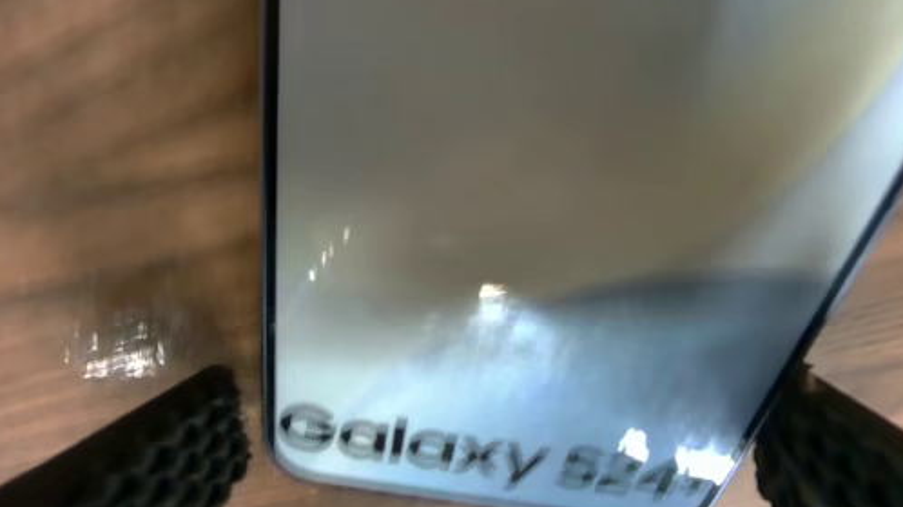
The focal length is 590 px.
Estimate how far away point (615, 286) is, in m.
0.081
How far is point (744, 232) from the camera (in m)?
0.077
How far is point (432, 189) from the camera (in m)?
0.076
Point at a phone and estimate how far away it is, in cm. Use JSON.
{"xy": [621, 62], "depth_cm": 6.8}
